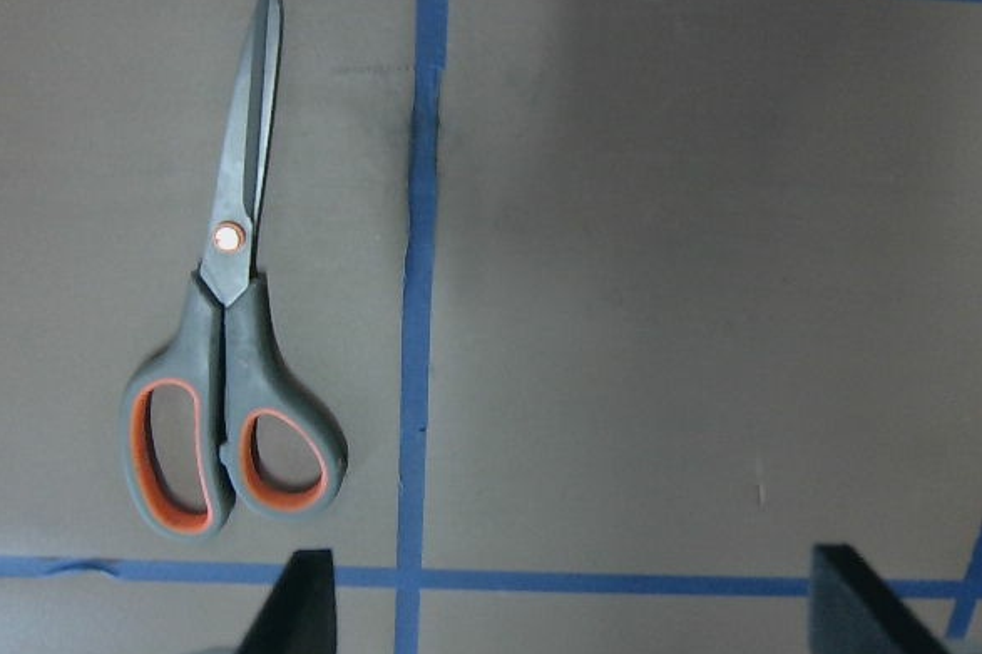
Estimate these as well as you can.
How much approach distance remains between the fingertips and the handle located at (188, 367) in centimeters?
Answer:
12
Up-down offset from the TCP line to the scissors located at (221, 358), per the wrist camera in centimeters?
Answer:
up 2
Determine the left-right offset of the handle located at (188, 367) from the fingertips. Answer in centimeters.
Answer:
left 13
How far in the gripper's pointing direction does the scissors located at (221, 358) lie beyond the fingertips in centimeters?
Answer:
12
